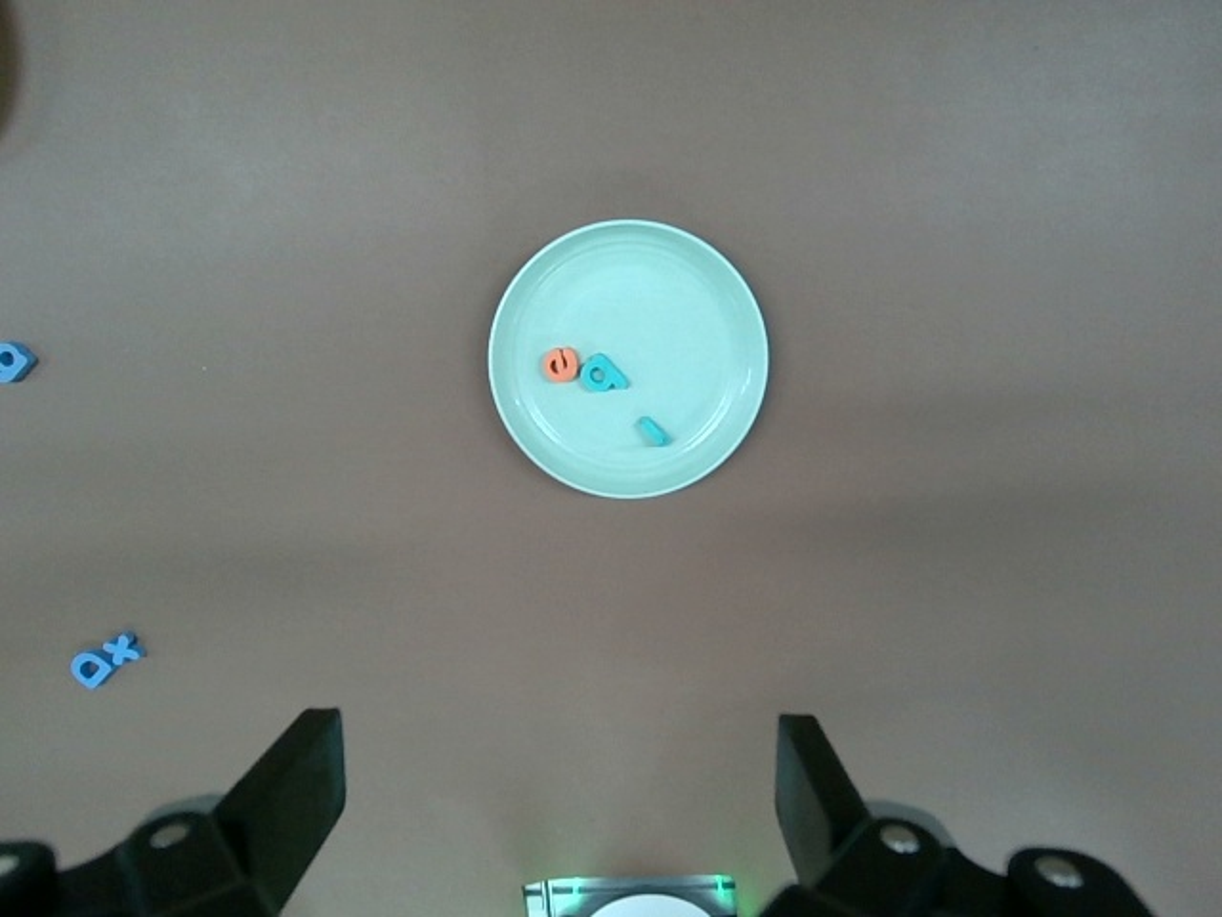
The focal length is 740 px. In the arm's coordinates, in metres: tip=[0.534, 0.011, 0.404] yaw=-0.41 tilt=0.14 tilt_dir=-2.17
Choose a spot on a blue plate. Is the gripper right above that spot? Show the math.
Blue plate: at (634, 291)
Spot straight below the gripper: (608, 408)
Gap right in the image ≈ 0.021 m
Gap up in the image ≈ 0.085 m
Image right, in the arm's axes = (cos(yaw), sin(yaw)) = (cos(-0.41), sin(-0.41)) = (0.917, -0.399)
Image up, in the arm's axes = (-sin(yaw), cos(yaw)) = (0.399, 0.917)
Move = gap right · image right + gap up · image up = 0.021 · (0.917, -0.399) + 0.085 · (0.399, 0.917) = (0.053, 0.070) m
New position = tip + move = (0.534, 0.011) + (0.053, 0.070) = (0.587, 0.081) m
Length of the move = √(0.053² + 0.070²) = 0.088 m
Lined up (within 0.02 m)? 0.088 ≥ 0.02, so no
